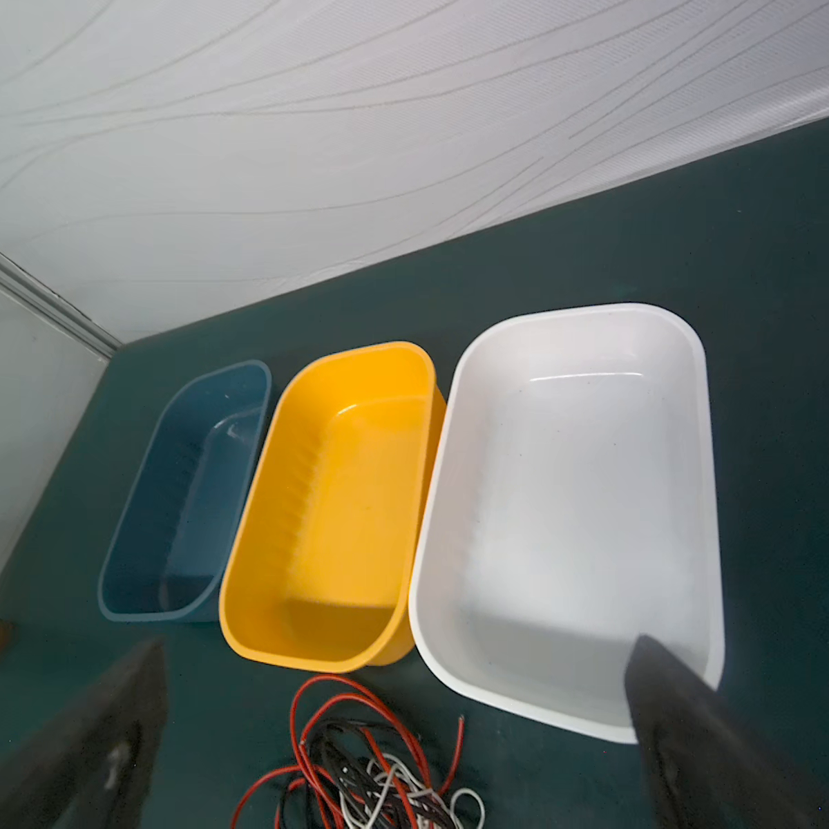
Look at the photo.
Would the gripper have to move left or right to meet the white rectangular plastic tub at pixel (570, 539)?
I'd say right.
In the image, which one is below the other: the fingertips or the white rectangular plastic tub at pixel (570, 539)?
The fingertips appear below the white rectangular plastic tub at pixel (570, 539) in the image.
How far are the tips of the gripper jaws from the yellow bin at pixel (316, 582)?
Close to 33 cm.
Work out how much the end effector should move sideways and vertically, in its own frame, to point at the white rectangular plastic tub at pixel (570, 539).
Go 13 cm to the right and 14 cm down.
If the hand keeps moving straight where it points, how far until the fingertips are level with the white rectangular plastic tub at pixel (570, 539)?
19 cm in the pointing direction.
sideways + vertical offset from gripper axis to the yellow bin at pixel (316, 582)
In the end effector's frame, pointing the fingers straight at the yellow bin at pixel (316, 582) calls for a shift of 6 cm to the left and 22 cm down.
